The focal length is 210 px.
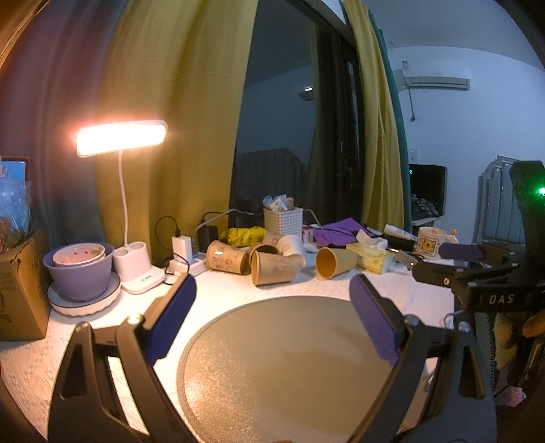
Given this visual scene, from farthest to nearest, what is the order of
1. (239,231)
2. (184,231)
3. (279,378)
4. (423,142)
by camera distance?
(423,142) > (239,231) > (184,231) > (279,378)

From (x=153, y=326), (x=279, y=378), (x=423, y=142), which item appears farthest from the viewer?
(x=423, y=142)

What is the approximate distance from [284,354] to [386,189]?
118.0 cm

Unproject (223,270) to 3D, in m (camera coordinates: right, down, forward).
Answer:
(-0.109, 0.112, 0.464)

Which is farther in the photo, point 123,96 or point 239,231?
point 239,231

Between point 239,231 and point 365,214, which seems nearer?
point 239,231

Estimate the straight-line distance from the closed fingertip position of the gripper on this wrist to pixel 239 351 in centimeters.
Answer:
17.0

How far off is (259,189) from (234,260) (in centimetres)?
67.1

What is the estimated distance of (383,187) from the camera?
1.113 metres

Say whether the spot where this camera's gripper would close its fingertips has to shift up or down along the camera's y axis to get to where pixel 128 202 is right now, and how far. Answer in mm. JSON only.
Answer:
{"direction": "up", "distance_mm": 75}

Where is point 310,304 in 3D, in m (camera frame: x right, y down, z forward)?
(0.068, 0.145, 0.339)

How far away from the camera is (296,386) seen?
172mm

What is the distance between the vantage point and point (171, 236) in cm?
47.4

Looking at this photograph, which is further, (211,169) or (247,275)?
(211,169)

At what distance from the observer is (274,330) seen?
0.900 ft

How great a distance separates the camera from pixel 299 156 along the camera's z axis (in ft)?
4.111

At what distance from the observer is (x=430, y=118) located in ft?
4.885

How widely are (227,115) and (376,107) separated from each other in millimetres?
1031

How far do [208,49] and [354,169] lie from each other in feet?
3.433

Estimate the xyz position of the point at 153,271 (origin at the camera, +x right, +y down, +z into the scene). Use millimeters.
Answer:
(-266, 113, 405)

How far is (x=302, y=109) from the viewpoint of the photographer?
1224mm

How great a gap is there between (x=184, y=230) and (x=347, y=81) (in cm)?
135.6

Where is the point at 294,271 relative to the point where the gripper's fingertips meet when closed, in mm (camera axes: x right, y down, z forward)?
(48, 67, 286)

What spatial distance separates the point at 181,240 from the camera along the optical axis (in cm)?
43.8

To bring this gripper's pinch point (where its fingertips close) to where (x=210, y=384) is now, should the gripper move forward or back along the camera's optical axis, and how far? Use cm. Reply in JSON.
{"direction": "forward", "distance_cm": 3.9}

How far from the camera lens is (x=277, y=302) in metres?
0.350

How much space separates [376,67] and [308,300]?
151.1 cm
